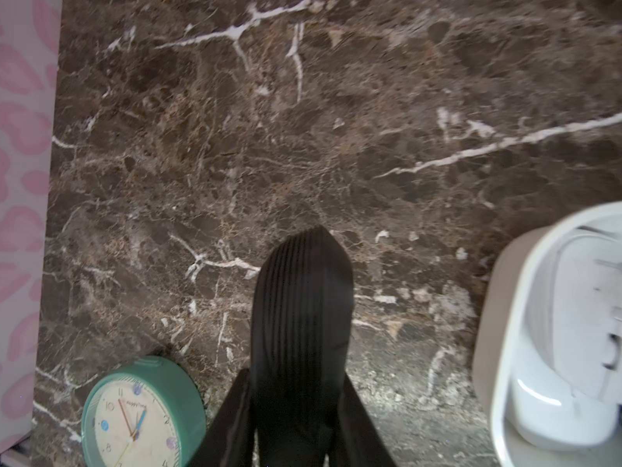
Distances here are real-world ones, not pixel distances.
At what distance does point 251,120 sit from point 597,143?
0.27 meters

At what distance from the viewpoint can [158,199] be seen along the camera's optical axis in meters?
0.28

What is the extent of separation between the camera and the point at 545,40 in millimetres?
207

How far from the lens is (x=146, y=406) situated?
241mm

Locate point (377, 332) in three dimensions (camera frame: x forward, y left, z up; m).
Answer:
(0.228, -0.056, -0.079)

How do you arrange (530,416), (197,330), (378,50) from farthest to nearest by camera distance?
(197,330)
(378,50)
(530,416)

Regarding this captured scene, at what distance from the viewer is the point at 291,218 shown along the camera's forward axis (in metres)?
0.25

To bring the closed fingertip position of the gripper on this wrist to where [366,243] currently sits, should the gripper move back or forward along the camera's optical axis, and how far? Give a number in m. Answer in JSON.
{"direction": "forward", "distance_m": 0.136}

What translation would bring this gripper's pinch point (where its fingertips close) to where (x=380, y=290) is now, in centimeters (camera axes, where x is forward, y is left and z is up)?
(13.3, -6.6, 0.4)

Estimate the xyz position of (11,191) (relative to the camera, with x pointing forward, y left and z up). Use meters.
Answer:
(0.313, 0.393, 0.052)

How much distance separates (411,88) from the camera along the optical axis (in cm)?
22.6

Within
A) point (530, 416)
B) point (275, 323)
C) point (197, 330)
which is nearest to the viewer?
point (275, 323)

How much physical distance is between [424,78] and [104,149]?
34.8 cm

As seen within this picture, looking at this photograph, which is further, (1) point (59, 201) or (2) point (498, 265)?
(1) point (59, 201)

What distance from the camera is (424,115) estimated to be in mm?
223

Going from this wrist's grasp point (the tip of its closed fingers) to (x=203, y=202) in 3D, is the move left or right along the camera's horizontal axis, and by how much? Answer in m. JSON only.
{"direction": "left", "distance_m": 0.106}

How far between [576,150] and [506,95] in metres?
0.06

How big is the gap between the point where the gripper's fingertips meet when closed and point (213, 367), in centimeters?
20.5

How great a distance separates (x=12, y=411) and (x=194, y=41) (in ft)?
1.70

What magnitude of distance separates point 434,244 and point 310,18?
0.22 m

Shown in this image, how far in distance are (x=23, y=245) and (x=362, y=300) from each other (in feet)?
1.48

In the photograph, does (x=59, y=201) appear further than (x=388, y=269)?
Yes

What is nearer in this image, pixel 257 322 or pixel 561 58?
pixel 257 322

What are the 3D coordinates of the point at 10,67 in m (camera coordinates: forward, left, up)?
(0.301, 0.381, 0.197)

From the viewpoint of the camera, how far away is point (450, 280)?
8.59 inches

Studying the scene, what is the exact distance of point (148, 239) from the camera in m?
0.28

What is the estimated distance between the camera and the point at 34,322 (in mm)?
346
